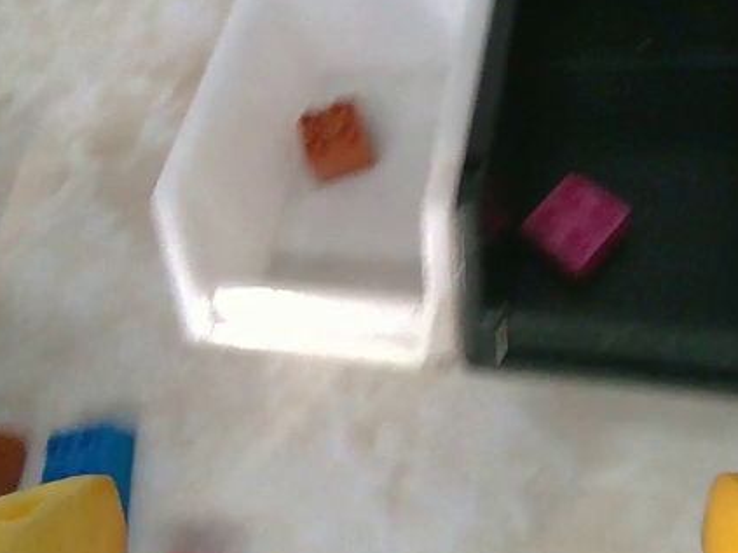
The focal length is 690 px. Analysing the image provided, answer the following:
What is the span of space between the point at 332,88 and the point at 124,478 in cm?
22.0

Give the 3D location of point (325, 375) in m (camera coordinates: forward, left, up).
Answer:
(0.306, 0.019, -0.043)

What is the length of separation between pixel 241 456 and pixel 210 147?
132 mm

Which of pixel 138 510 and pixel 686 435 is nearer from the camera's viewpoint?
pixel 686 435

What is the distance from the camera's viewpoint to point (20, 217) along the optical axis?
1.352 ft

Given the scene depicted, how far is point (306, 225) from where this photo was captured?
0.34 m

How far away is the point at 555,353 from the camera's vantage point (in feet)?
0.79

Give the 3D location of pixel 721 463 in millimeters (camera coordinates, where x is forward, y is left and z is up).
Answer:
(241, -127, -67)

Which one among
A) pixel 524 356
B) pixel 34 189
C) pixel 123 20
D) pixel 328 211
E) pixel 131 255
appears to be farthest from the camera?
pixel 123 20

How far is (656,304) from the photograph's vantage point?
0.880ft

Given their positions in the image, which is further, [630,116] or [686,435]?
[630,116]

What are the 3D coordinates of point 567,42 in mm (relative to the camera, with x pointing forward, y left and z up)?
(312, -93, 109)

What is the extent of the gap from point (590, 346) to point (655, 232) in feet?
0.25

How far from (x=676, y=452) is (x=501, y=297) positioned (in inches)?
3.36

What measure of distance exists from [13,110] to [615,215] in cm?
39.3

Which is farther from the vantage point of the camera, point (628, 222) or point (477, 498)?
point (628, 222)

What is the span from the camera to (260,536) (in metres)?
0.28

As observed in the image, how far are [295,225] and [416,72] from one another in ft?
0.35

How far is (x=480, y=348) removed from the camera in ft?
0.81

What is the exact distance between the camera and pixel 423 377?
0.29m

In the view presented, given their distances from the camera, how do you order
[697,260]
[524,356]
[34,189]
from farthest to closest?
[34,189]
[697,260]
[524,356]

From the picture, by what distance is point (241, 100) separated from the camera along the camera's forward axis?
0.31 metres

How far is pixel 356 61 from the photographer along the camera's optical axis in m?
0.37
